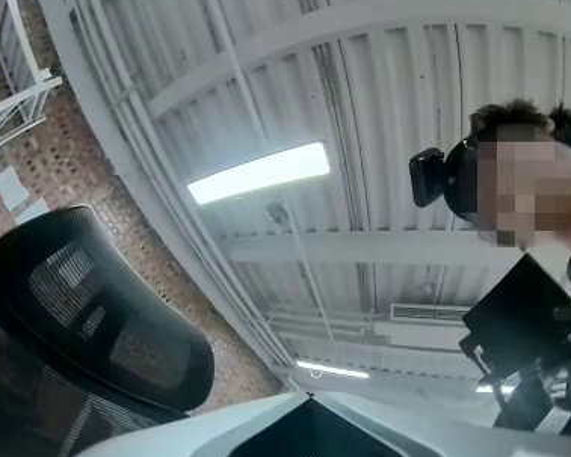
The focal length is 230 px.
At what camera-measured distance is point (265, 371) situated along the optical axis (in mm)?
3650

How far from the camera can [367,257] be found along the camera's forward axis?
190.6cm

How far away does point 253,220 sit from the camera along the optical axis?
2557mm

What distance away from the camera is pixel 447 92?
123.3 centimetres

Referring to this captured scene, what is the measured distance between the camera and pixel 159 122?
7.364 ft

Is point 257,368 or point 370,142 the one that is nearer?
point 370,142

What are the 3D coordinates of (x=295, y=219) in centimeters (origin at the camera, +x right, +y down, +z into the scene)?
(9.9, -9.4, 232.8)

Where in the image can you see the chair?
(11, 322)

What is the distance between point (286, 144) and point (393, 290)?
187.3 cm

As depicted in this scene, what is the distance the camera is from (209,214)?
9.092 ft

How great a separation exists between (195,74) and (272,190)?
1.178m

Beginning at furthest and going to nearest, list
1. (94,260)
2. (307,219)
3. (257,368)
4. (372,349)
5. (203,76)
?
1. (257,368)
2. (372,349)
3. (307,219)
4. (203,76)
5. (94,260)

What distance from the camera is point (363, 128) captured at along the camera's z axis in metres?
1.611

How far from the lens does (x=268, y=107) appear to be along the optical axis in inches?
70.90

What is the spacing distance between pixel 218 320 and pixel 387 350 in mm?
2392

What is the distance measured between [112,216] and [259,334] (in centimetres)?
255.0

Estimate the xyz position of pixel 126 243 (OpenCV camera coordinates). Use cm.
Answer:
(-156.8, 9.5, 203.1)

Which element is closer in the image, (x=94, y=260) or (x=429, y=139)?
(x=94, y=260)
